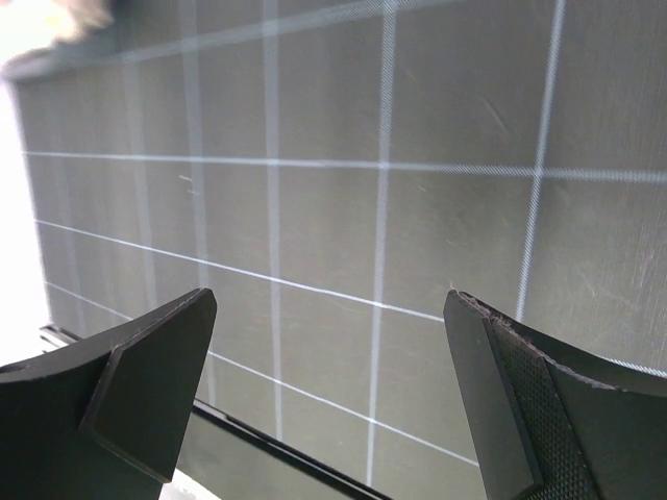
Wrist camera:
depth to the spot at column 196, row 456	52.2 centimetres.
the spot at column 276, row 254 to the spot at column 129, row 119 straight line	25.4 centimetres.
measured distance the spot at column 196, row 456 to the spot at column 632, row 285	51.7 centimetres.
